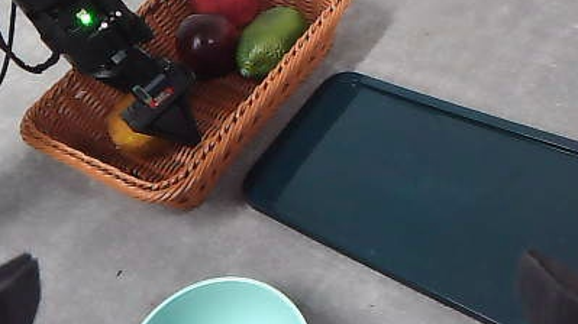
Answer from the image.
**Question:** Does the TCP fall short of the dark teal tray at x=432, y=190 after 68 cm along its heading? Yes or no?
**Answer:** no

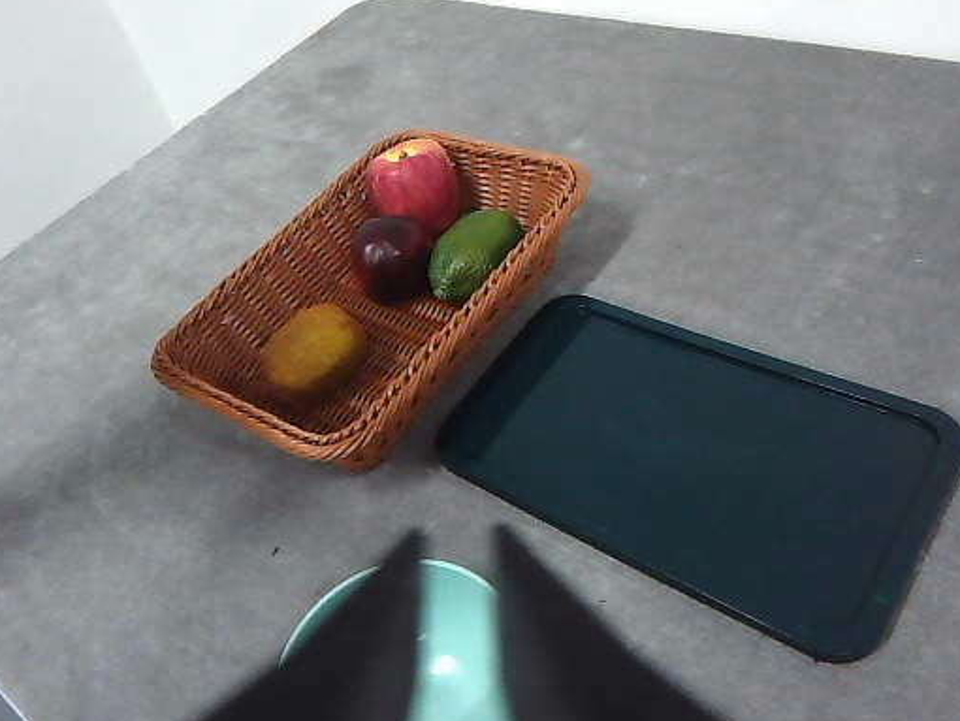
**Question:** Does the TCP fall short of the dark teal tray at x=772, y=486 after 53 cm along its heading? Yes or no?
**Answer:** no

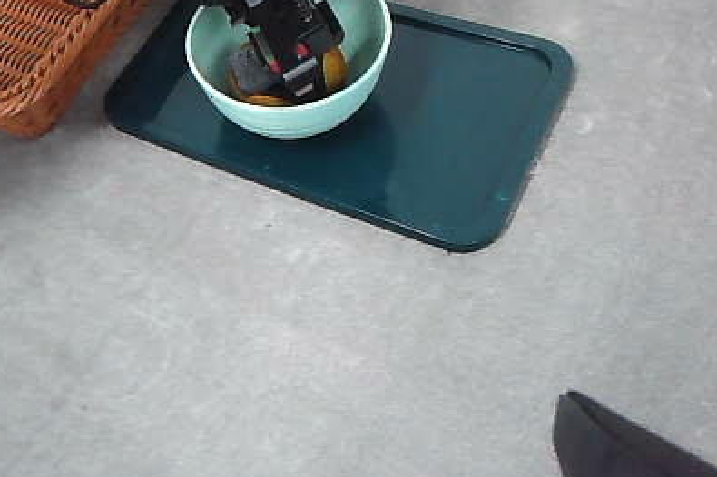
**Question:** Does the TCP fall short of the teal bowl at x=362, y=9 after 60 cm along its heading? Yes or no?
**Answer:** no

